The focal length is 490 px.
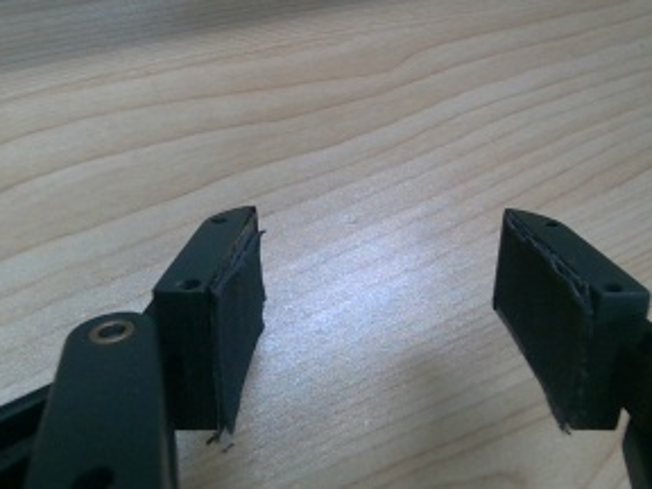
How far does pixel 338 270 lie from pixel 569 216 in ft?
0.25

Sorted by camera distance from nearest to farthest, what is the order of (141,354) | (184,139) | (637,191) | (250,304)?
(141,354) → (250,304) → (184,139) → (637,191)

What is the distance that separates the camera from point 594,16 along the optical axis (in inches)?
8.11

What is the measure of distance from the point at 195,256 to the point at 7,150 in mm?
77

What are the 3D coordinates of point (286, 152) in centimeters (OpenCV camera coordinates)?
(-1.1, -2.6, 14.1)

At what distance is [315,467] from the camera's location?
0.337ft

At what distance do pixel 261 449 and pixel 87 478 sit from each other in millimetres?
57

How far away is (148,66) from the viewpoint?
0.484 feet

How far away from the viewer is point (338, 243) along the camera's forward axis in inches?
5.12

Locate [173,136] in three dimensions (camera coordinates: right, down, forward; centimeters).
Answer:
(-4.2, -3.0, 13.7)

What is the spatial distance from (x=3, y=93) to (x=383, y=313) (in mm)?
116

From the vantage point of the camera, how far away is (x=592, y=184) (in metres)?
0.16

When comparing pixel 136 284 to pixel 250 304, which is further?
pixel 136 284

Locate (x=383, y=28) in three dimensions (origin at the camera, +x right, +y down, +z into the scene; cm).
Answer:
(2.1, -7.8, 17.6)

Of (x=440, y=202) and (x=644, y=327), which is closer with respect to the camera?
(x=644, y=327)

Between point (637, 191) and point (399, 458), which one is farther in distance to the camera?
point (637, 191)

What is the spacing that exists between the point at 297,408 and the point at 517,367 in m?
0.06

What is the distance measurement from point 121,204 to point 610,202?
146mm

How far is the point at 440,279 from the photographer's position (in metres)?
0.13

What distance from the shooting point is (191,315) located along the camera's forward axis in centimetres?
7.4

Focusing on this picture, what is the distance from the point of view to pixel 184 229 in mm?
124

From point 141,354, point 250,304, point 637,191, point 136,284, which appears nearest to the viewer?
point 141,354

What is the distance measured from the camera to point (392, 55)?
17.0 centimetres
